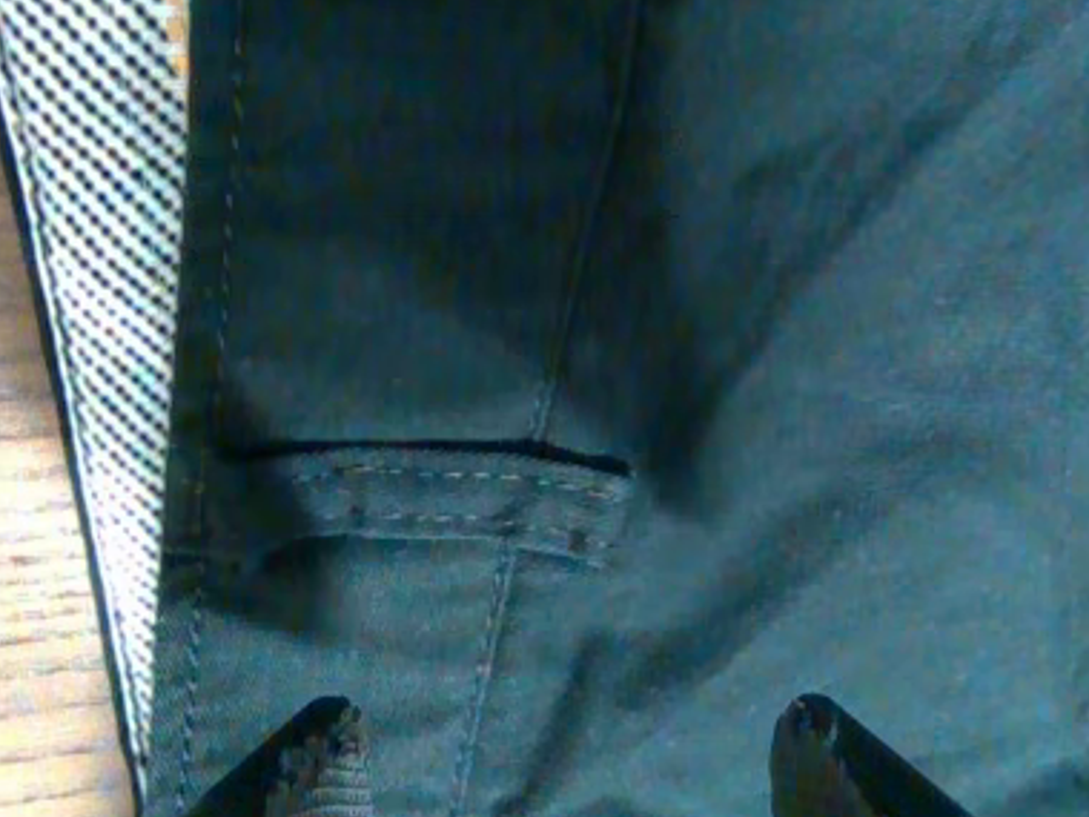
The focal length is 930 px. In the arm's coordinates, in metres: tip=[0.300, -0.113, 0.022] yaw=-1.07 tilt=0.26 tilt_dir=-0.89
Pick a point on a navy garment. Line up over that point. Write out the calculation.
Navy garment: at (832, 293)
Spot straight below the gripper: (505, 567)
Gap right in the picture: about 0.044 m
Gap up in the picture: about 0.035 m
Picture right, in the arm's axes = (cos(yaw), sin(yaw)) = (cos(-1.07), sin(-1.07)) = (0.480, -0.877)
Picture up, in the arm's axes = (-sin(yaw), cos(yaw)) = (0.877, 0.480)
Move = gap right * picture right + gap up * picture up = 0.044 * (0.480, -0.877) + 0.035 * (0.877, 0.480) = (0.052, -0.022) m
Goal = tip + move = (0.300, -0.113) + (0.052, -0.022) = (0.352, -0.135) m
Distance to move = sqrt(0.052^2 + (-0.022)^2) = 0.056 m
Lined up before the move (within 0.02 m)? 0.056 >= 0.02, so no
